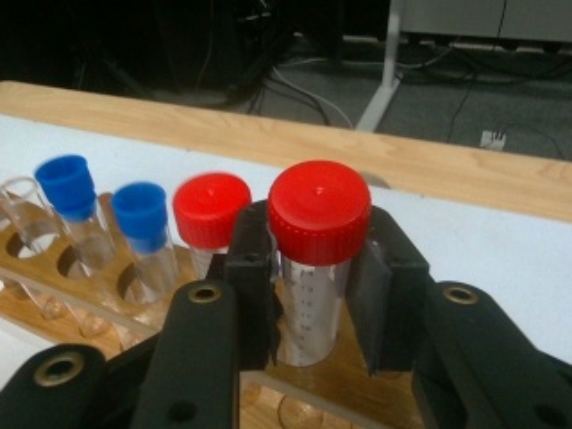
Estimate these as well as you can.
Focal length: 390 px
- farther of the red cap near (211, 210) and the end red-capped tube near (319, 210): red cap
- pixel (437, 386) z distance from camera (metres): 0.071
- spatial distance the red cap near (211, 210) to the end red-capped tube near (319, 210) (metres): 0.034
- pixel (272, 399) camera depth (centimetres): 17.5
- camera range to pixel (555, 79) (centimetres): 161.6
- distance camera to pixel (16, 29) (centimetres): 121.7
